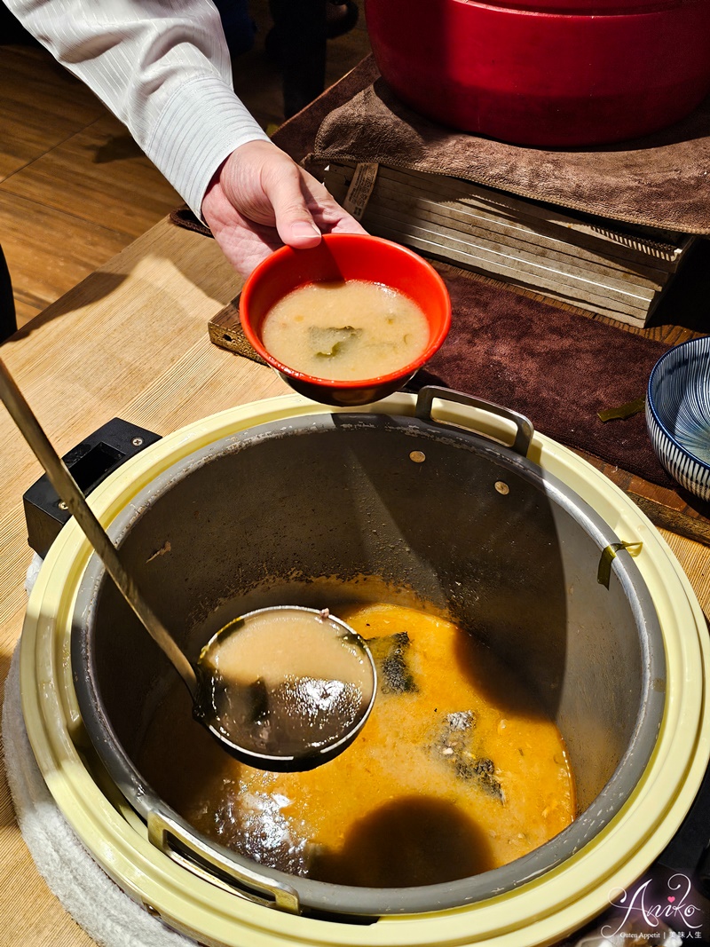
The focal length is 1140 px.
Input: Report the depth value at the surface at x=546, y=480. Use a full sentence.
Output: The z-distance from the camera to the surface at x=546, y=480 is 67 centimetres.
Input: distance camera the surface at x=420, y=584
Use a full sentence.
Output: The z-distance from the camera to the surface at x=420, y=584 is 77 centimetres.
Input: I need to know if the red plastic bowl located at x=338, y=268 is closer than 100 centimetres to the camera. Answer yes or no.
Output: Yes
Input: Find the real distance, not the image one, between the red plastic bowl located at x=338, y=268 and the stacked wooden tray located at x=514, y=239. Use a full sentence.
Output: A straight line from the red plastic bowl located at x=338, y=268 to the stacked wooden tray located at x=514, y=239 would be 26 centimetres long.
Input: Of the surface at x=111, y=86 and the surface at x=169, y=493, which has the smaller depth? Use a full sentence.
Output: Comparing how far the surface at x=111, y=86 and the surface at x=169, y=493 are from the camera, the nearer is the surface at x=169, y=493.
